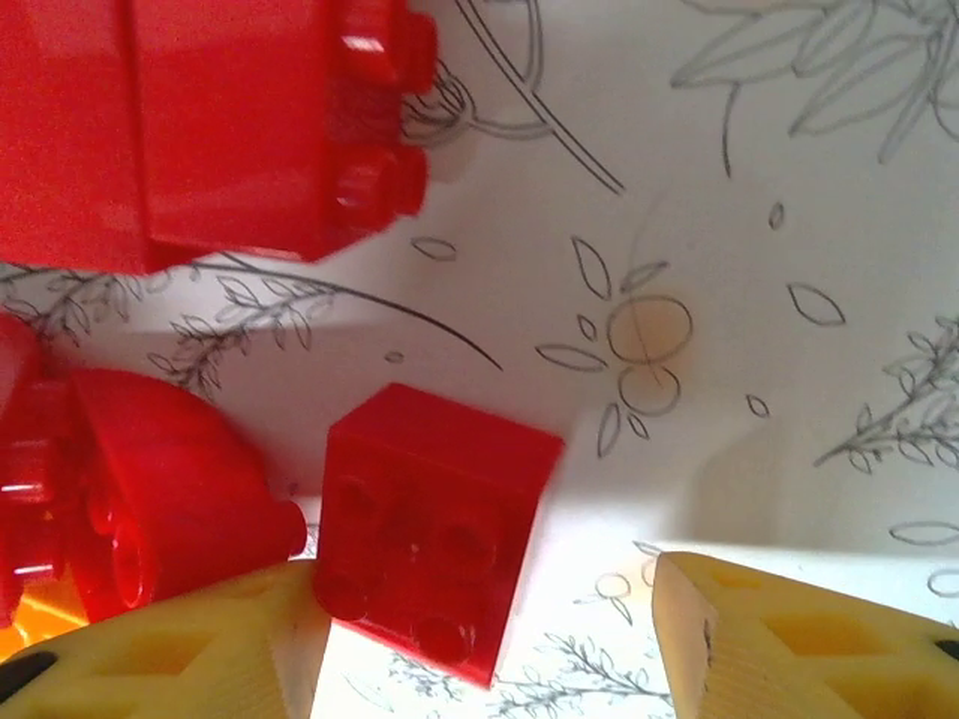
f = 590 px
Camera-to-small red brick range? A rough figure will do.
8cm.
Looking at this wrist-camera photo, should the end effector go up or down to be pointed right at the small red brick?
Up.
